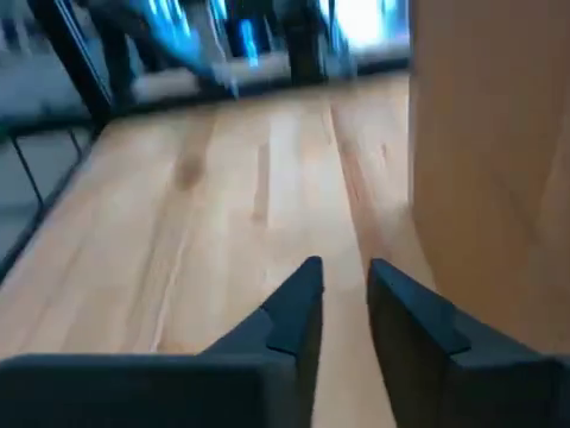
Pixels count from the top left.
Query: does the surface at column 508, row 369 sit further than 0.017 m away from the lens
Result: Yes
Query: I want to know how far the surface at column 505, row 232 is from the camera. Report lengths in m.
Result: Maybe 0.162 m.
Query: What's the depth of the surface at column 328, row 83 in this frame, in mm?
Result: 667 mm or so.
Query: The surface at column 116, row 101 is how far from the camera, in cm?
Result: The camera is 75.0 cm from the surface at column 116, row 101.
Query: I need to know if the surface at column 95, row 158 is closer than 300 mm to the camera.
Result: No
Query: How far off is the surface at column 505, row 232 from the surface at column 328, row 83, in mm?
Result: Somewhere around 556 mm.
